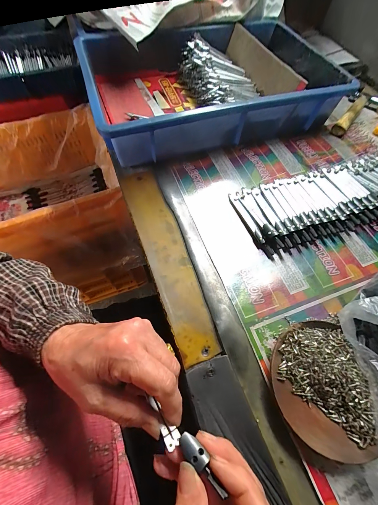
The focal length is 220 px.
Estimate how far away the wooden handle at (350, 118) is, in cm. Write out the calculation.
Edges: (363, 95), (334, 136)
Actual size ≈ 9.9 cm
Size in pixels = √((363 − 334)² + (136 − 95)²) = 50 px
Distance = focal length × actual size ÷ size in pixels = 220 × 9.9 ÷ 50 = 43.6 cm
